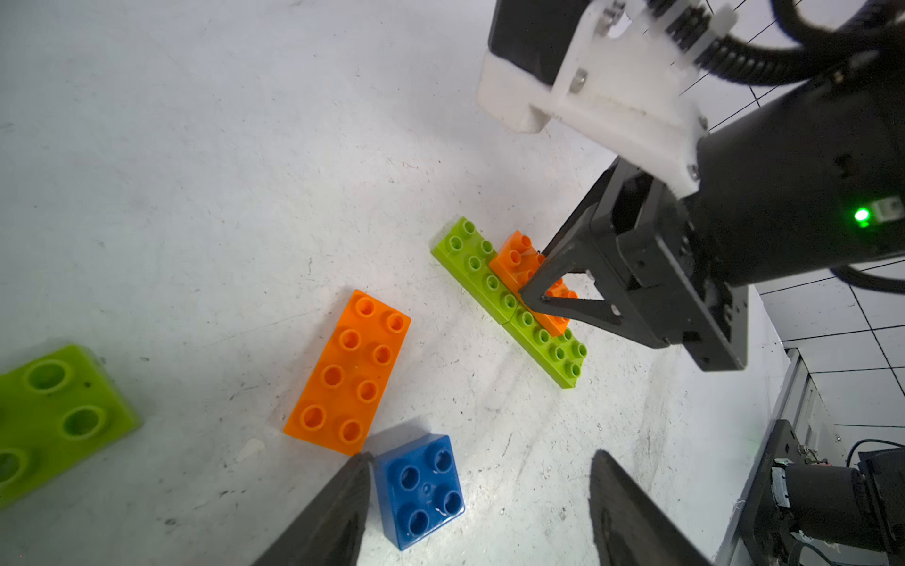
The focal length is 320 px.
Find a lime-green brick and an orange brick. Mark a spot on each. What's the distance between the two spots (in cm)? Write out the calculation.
Lime-green brick: pixel (463, 250), depth ≈ 19.4 cm
Orange brick: pixel (331, 419), depth ≈ 13.0 cm
Difference in the image plane ≈ 9.0 cm
Depth difference = 19.4 − 13.0 = 6.4 cm
Distance = √(difference in the image plane² + depth difference²) = √(9.0² + 6.4²) = 11.0 cm
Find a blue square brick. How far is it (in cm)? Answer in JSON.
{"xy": [416, 476], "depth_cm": 13.0}
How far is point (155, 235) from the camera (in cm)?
12.4
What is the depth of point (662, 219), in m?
0.106
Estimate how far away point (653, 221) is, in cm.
10.3
